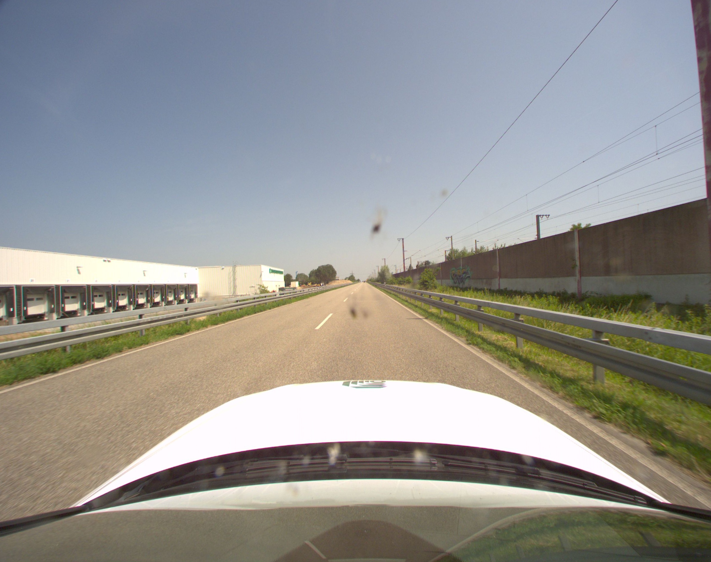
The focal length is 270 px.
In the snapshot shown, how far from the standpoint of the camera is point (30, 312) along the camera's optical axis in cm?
3167

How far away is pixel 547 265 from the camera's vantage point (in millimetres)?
14739

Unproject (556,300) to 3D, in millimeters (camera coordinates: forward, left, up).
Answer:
(13307, -9829, -1041)

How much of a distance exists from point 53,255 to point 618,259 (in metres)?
55.2

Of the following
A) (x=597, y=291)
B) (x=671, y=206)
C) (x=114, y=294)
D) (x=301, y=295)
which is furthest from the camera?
(x=114, y=294)

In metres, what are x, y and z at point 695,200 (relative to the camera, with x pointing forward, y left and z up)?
(8.10, -10.20, 2.37)

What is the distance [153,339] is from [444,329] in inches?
331

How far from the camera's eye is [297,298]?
76.4ft

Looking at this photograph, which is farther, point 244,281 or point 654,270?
point 244,281

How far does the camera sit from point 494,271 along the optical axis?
20785 mm

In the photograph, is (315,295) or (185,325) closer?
(185,325)

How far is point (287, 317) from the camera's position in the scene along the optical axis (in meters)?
11.6

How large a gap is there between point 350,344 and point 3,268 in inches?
1776

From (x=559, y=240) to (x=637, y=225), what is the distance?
12.7 ft

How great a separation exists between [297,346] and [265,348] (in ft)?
2.40

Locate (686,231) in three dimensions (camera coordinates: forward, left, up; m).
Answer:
(8.39, -10.28, 1.49)

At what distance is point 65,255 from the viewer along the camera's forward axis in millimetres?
35672

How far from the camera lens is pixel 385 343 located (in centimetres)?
643

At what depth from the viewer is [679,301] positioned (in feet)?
28.3

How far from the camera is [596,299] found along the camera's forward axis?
1054 centimetres

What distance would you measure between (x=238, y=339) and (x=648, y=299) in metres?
13.8

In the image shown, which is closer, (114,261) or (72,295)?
(72,295)

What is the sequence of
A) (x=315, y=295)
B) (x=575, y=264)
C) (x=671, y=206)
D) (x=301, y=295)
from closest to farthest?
1. (x=671, y=206)
2. (x=575, y=264)
3. (x=301, y=295)
4. (x=315, y=295)
